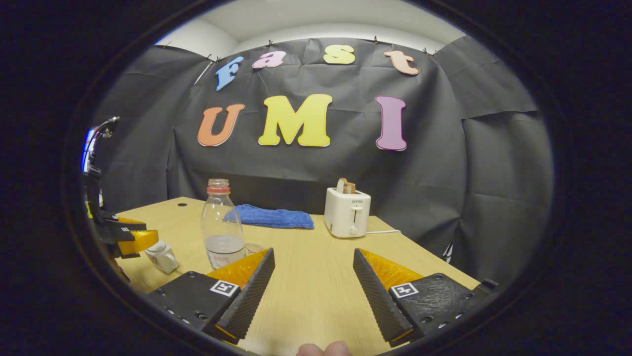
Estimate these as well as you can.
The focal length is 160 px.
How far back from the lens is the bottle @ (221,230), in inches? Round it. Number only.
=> 6
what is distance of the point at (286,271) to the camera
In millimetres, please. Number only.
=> 278
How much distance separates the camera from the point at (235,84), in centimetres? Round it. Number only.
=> 69
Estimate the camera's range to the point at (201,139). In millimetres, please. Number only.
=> 689
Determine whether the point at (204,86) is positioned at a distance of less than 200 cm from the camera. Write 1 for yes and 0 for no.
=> 1
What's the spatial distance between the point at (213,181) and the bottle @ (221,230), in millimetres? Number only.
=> 70
